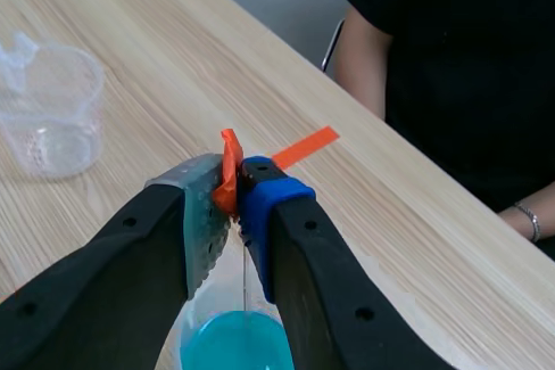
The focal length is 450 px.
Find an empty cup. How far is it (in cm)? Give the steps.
Location: (42, 106)
Opposite edges: (34, 176), (41, 44)
Apparent span = √((41 − 34)² + (176 − 44)²) = 132 px
Physical span ≈ 11.3 cm
Depth = focal length × physical span / apparent span = 450 × 11.3 / 132 = 38.5 cm
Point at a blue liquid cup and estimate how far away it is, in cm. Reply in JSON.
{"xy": [234, 362], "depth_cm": 30.7}
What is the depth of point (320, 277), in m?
0.074
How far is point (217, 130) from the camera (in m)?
0.466
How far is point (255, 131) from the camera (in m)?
0.474
